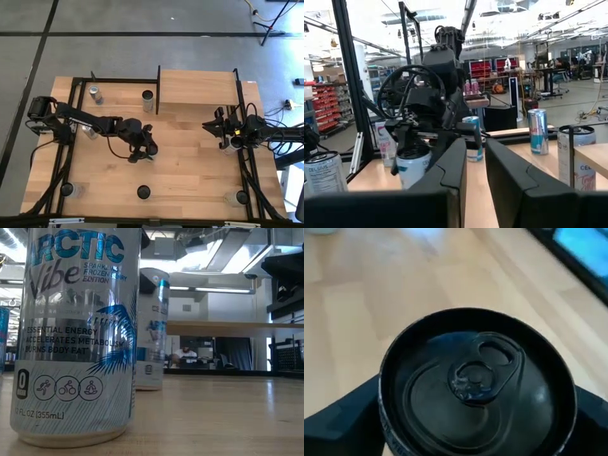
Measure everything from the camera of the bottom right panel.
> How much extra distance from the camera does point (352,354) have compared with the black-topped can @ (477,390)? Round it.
18 cm
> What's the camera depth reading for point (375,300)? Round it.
30 cm
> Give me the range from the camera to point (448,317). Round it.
8 cm
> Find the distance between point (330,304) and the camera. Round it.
28 cm
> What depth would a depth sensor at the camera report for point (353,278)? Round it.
32 cm
